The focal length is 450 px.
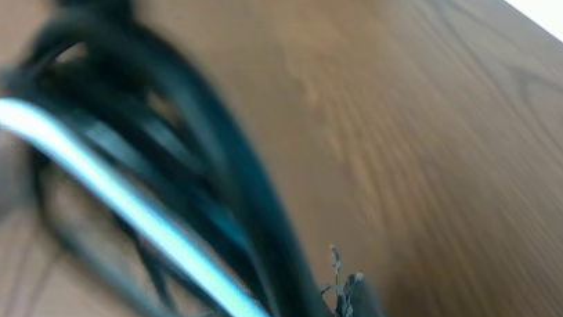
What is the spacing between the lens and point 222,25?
0.580 m

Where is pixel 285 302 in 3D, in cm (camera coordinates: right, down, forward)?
(0.1, 2.1, 6.6)

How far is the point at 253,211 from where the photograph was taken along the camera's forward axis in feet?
0.222

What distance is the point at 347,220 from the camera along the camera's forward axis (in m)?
0.355

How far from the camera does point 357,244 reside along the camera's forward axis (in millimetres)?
339

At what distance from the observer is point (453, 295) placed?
1.003 feet

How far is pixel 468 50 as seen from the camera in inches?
20.87

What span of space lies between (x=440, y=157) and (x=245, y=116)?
0.191 meters

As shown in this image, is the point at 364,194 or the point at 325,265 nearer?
the point at 325,265

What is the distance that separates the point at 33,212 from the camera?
373mm

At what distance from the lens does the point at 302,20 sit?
1.934 feet

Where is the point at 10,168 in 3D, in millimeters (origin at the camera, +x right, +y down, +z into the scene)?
(-235, 8, 408)

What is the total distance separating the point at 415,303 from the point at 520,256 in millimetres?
94

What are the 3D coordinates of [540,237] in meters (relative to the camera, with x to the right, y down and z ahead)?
(0.203, 0.062, 0.336)

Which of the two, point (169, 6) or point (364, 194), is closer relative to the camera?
point (364, 194)

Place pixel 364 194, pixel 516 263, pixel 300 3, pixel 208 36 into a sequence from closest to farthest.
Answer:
pixel 516 263, pixel 364 194, pixel 208 36, pixel 300 3

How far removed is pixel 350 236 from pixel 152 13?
1.403 ft

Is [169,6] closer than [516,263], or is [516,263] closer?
[516,263]

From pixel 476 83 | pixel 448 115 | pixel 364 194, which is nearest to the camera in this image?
pixel 364 194

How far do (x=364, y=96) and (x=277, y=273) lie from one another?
0.420 meters

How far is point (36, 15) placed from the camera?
607 mm

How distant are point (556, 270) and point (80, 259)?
0.350m

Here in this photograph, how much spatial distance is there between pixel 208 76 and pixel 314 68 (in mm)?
119
